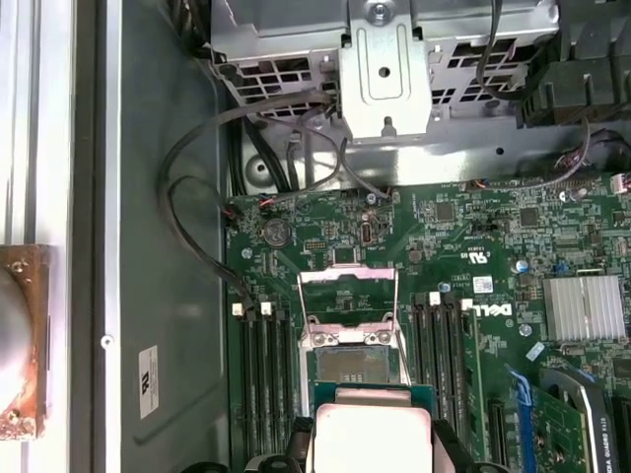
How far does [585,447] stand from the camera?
19.7cm

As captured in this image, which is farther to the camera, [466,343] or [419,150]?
[419,150]

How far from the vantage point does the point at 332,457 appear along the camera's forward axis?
0.149 m

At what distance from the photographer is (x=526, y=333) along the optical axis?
0.268 meters

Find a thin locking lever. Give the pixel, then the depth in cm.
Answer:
(401,341), 27.3 cm

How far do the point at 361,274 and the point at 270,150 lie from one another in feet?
0.446

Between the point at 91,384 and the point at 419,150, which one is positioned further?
the point at 419,150

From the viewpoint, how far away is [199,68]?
0.269 meters

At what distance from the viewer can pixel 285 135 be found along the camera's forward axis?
319mm

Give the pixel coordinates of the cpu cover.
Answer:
[347,294]

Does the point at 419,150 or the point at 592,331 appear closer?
the point at 592,331

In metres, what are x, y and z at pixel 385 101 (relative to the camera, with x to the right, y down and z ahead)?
(0.037, -0.075, 0.211)

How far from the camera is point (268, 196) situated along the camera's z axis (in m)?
0.295

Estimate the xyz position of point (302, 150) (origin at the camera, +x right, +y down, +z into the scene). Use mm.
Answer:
(-11, -72, 315)

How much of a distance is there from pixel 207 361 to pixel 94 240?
0.134 meters

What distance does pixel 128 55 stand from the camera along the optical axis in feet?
0.534

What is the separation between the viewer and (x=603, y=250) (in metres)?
0.268

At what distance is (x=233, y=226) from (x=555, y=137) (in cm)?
25.3

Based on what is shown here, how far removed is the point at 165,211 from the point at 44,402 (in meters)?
0.240
